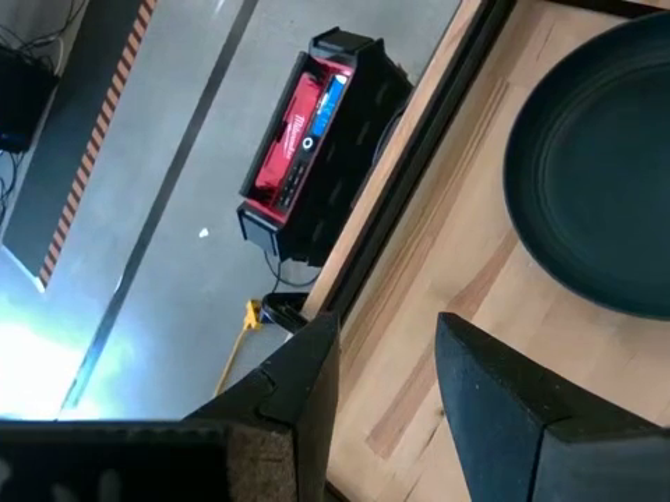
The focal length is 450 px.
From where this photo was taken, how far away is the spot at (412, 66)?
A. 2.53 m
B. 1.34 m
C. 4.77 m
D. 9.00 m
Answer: B. 1.34 m
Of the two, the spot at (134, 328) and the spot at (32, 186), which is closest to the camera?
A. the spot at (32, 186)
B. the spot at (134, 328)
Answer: B. the spot at (134, 328)
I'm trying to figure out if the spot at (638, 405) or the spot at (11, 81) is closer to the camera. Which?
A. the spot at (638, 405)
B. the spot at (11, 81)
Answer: A. the spot at (638, 405)
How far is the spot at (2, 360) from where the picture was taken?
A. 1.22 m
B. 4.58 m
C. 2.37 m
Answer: C. 2.37 m
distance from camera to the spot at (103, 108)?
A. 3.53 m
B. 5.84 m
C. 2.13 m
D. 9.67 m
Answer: C. 2.13 m
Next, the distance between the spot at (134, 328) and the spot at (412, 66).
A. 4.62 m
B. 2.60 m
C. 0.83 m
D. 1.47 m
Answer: D. 1.47 m
